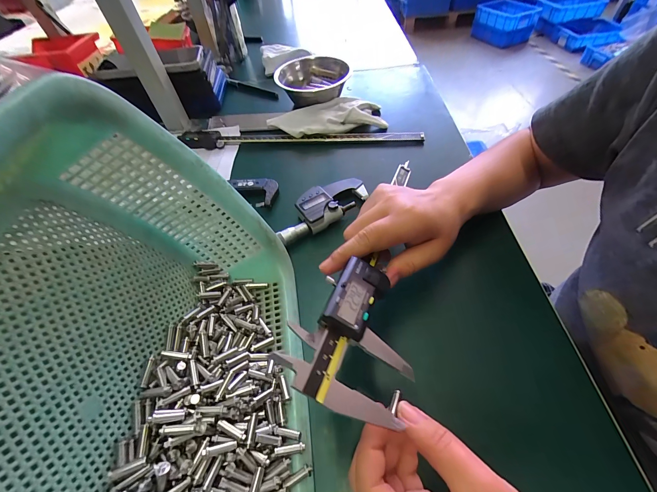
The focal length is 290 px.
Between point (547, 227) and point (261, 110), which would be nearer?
point (547, 227)

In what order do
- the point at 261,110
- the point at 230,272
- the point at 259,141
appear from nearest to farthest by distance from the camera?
the point at 230,272 → the point at 259,141 → the point at 261,110

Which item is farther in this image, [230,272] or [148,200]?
[230,272]

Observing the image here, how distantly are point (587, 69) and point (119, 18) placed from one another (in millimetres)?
2272

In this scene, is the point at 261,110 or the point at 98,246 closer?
the point at 98,246

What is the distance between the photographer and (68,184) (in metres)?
0.187

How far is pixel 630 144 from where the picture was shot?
0.648ft

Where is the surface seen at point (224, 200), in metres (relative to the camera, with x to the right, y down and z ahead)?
(-0.087, -0.038, 0.241)

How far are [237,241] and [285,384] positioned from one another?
5.22 inches

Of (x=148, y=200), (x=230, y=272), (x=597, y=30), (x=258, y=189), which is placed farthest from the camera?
(x=597, y=30)

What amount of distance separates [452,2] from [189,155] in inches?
103.39

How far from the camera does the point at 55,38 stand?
55.7 centimetres

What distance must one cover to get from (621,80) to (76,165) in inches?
14.50

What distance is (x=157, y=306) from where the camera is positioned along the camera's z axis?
22.0 centimetres

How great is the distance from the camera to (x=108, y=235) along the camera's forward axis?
0.204 m

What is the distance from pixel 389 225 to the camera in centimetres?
21.7

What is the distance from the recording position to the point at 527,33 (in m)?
1.850

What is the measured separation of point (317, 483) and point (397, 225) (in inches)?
7.46

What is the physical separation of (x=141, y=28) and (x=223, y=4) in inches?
9.34

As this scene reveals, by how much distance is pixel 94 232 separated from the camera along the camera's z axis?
0.642 ft

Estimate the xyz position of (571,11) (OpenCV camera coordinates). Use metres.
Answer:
(1.505, -1.450, 1.790)

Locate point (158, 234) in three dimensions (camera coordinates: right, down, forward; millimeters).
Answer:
(-141, -10, 240)

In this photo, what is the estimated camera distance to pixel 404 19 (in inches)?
89.13
